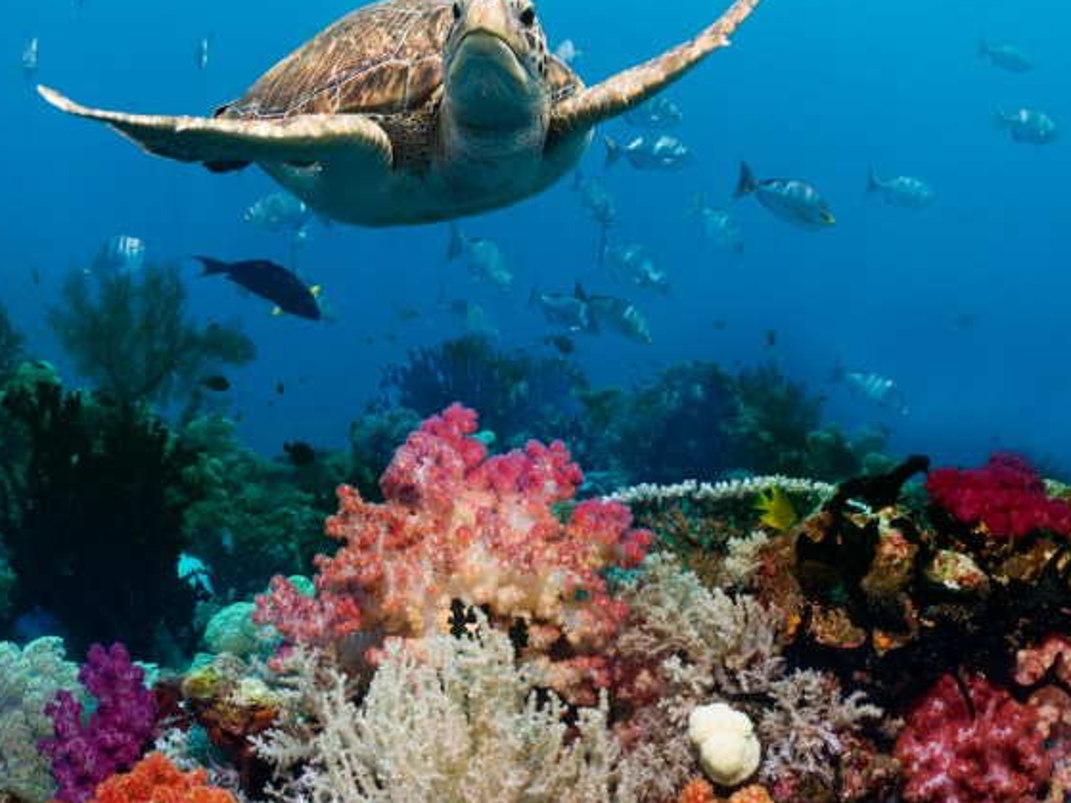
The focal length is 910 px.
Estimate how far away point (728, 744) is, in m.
2.52
